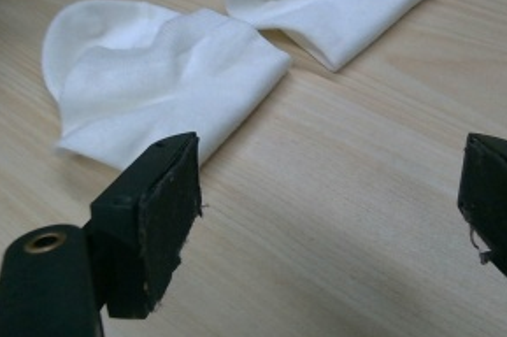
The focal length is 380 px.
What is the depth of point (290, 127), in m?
0.163
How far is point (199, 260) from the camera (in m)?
0.133
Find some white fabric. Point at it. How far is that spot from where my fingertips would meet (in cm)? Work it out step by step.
Where the fingertips would meet: at (326, 153), depth ≈ 11.2 cm
White fabric: at (158, 74), depth ≈ 16.0 cm
Ahead = object depth − fingertip depth = 16.0 − 11.2 = 4.8 cm
Right of the fingertips ≈ -6.6 cm
Down from the fingertips ≈ -3.0 cm
Total distance = √(ahead² + right² + down²) = √(4.8² + (-6.6)² + (-3.0)²) = 8.7 cm
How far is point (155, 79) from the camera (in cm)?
15.9
